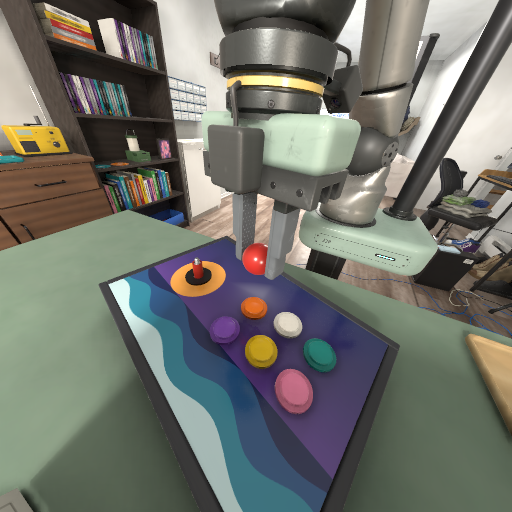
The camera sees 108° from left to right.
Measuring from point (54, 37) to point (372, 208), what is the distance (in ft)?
5.62

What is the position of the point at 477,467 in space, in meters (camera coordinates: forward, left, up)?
(0.174, -0.208, -0.198)

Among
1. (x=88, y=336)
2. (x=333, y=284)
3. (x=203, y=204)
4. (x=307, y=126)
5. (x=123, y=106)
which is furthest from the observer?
(x=203, y=204)

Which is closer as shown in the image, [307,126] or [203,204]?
[307,126]

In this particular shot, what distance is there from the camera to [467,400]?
218 millimetres

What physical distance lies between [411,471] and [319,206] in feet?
1.75

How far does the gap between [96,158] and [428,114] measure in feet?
18.57

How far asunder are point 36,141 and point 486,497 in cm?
176.4

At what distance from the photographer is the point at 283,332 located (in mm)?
208

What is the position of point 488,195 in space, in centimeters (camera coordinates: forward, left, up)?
(316.8, -397.7, 103.5)

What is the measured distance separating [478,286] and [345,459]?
232.1cm

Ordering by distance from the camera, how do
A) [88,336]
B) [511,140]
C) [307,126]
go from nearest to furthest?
[307,126] < [88,336] < [511,140]

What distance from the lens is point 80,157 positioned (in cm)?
104.1

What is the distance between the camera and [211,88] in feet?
7.23

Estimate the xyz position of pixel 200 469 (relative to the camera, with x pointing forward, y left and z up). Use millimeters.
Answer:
(125, 38, -144)

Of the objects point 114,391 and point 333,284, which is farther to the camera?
point 333,284

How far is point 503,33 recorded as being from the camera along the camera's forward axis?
33.9 cm

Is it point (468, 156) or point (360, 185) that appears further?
point (468, 156)

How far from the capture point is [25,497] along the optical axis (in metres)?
0.14

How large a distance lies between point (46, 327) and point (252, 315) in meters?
0.28

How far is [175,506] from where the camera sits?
0.472 ft

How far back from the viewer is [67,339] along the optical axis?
24.1cm

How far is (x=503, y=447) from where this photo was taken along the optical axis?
0.612ft
